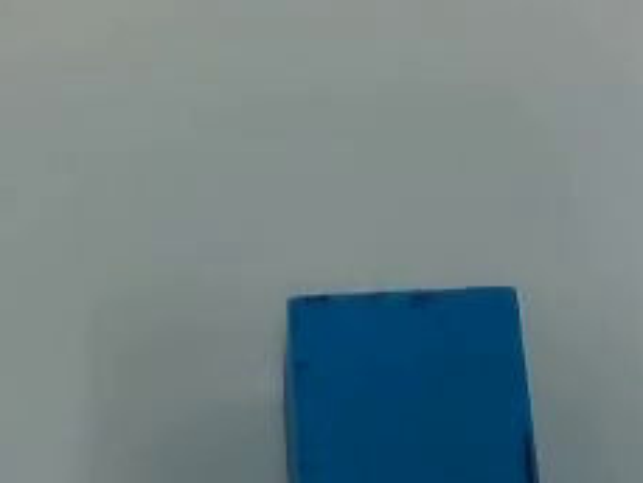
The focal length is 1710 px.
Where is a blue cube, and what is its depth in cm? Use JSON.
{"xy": [411, 431], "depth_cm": 35.0}
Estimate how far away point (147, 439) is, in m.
0.41
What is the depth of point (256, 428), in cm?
40.7
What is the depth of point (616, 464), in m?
0.40
